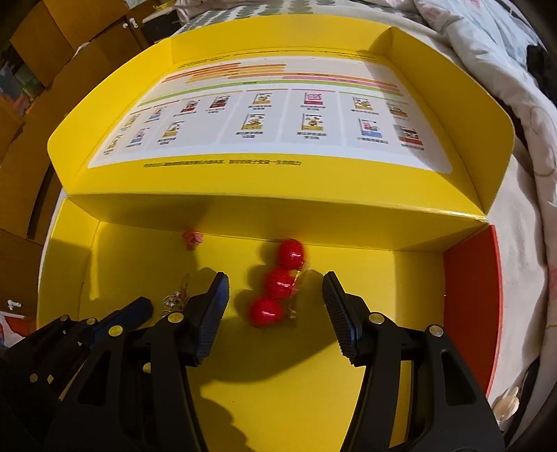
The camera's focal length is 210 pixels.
**Question:** What's the length of the vector from the red bead clip @ column 279, row 285 to the spot at pixel column 359, row 223 in cm? Just the number.
**Answer:** 5.4

**Question:** Estimate the distance between the camera and the spot at pixel column 452, row 299. Measure in cm. Just the number.
**Answer:** 9.9

**Question:** Need depth of the red bead clip @ column 279, row 285 from the camera. Measure in cm. Just the number.
**Answer:** 11.4

**Question:** Depth to the spot at pixel column 226, row 219, please. Measure in cm. Just the number.
**Answer:** 12.1

**Question:** How far apart, point to point, are the spot at pixel column 186, row 168 and the spot at pixel column 226, row 219 in cm? Just the number.
**Answer:** 3.7

**Question:** The spot at pixel column 281, row 374 to the spot at pixel column 214, row 273, how far in cm? Just the number.
**Answer:** 7.7

**Question:** Check if the spot at pixel column 186, row 168 is closer to camera than the spot at pixel column 214, row 273. Write 1 for yes and 0 for no.
**Answer:** 1

